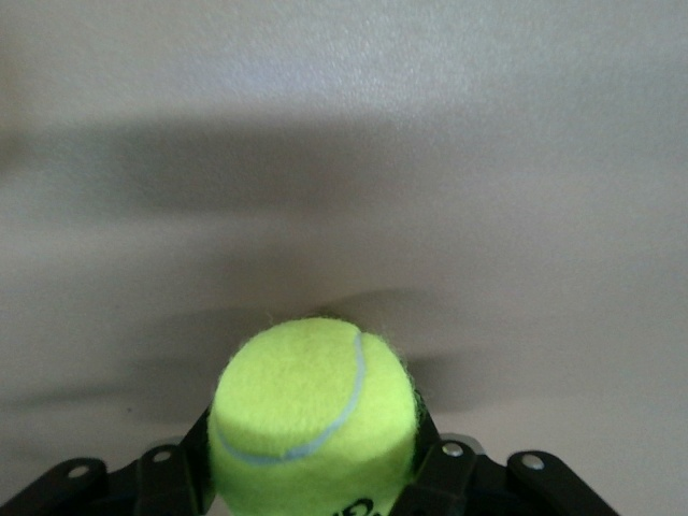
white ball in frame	no
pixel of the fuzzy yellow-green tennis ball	(314, 430)
